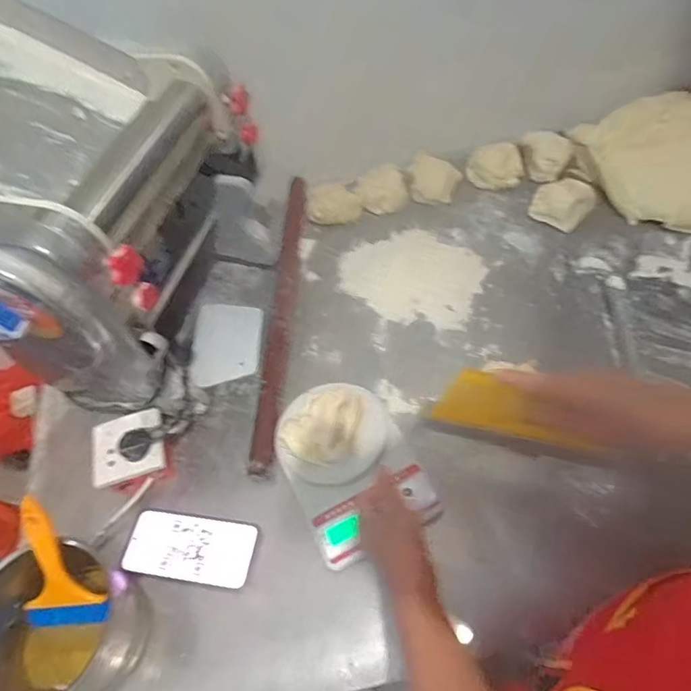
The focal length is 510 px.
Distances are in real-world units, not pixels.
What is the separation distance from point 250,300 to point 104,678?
1.715 ft

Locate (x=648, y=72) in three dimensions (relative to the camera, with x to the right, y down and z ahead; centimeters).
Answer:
(54.9, -49.4, 92.6)

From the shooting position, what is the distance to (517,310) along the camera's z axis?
0.765 meters

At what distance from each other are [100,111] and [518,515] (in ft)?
2.244

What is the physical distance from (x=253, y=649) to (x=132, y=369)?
0.345m

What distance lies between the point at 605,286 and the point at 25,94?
797 millimetres

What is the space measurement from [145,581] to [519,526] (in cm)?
44.2

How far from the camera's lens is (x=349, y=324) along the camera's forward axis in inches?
31.10

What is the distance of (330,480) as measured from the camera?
2.024ft

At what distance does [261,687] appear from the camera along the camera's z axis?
545 mm

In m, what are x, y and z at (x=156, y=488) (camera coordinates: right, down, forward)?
(-0.246, 0.185, 0.665)

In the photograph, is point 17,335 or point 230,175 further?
point 230,175

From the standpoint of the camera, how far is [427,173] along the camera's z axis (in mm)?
942

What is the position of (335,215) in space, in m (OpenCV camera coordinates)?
(-0.017, -0.231, 0.910)

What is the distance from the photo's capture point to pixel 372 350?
0.762m

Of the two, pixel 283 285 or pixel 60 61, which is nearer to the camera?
pixel 60 61

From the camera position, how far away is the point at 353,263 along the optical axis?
85.9 centimetres

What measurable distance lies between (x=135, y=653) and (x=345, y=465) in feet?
0.985

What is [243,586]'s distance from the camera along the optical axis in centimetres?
59.4

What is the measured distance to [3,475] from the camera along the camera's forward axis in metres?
1.084

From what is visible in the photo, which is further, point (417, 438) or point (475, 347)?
point (475, 347)

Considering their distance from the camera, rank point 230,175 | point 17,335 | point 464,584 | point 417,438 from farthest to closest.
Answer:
1. point 230,175
2. point 417,438
3. point 464,584
4. point 17,335

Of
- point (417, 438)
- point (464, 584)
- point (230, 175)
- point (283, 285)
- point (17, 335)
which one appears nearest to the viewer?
point (17, 335)
